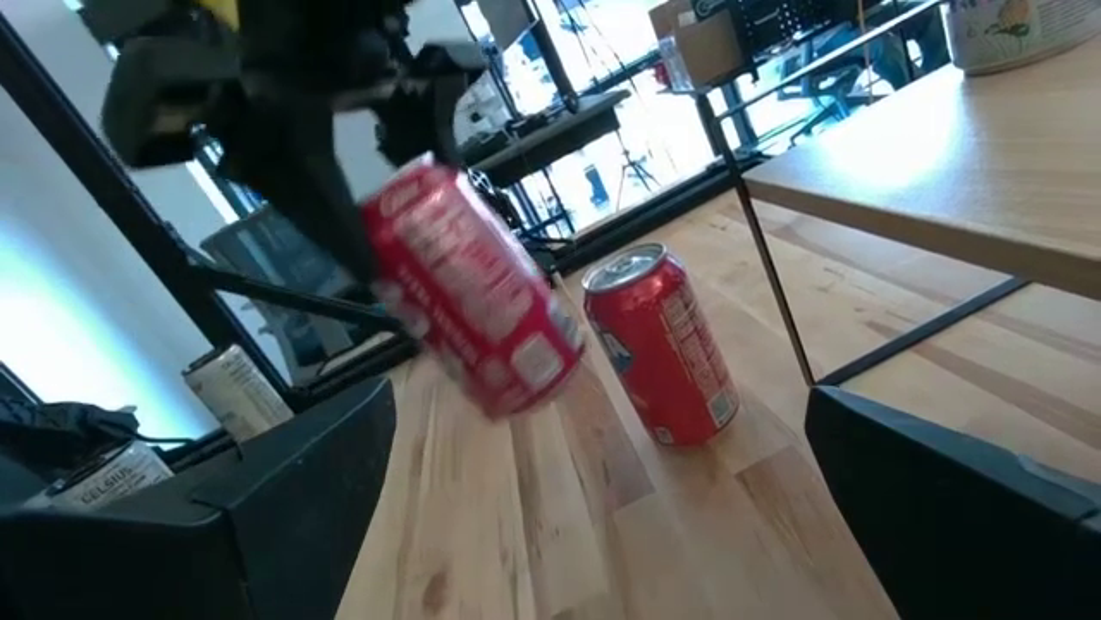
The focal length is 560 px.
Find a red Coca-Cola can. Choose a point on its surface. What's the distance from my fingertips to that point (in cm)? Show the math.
Where the fingertips would meet: at (616, 408), depth ≈ 10.9 cm
Red Coca-Cola can: at (644, 312), depth ≈ 31.9 cm
Forward = object depth − fingertip depth = 31.9 − 10.9 = 21.0 cm
Right of the fingertips ≈ 3.6 cm
Down from the fingertips ≈ -1.8 cm
Straight-line distance = √(forward² + right² + down²) = √(21.0² + 3.6² + (-1.8)²) = 21.4 cm
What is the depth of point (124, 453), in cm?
37.3
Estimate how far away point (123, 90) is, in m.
0.19
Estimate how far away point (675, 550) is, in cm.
29.9
